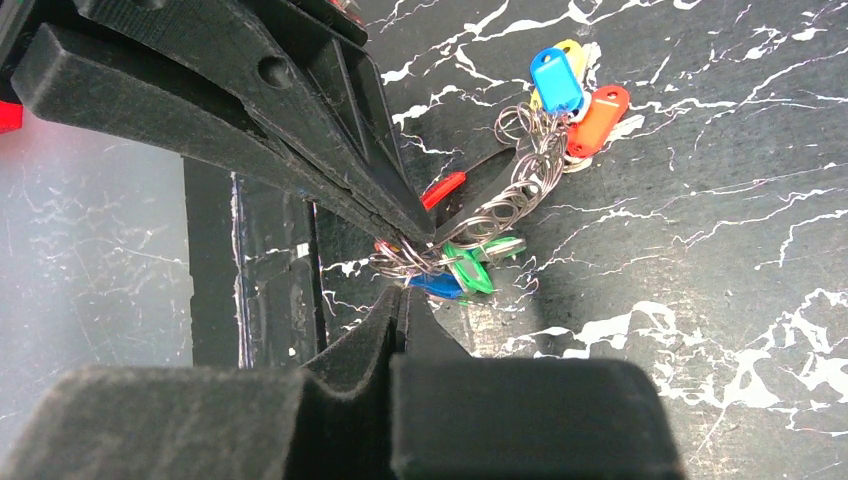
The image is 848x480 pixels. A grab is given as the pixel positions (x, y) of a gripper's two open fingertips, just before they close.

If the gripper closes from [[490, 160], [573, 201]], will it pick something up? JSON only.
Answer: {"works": true}

